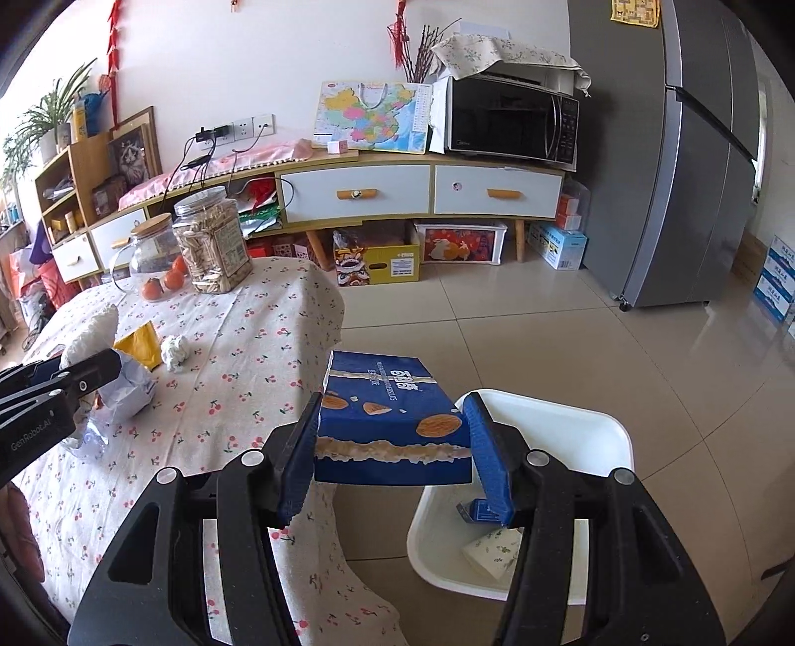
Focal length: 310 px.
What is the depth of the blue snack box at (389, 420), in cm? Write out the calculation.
Physical size ≈ 5.2 cm
Edges: (320, 415), (468, 426)
Size in the image = √((468 − 320)² + (426 − 415)²) = 148 px
Distance from the camera = focal length × physical size ÷ size in the image = 310 × 5.2 ÷ 148 = 10.9 cm
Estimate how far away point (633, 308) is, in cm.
89.8
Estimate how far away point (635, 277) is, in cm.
80.4
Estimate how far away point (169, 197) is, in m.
0.782
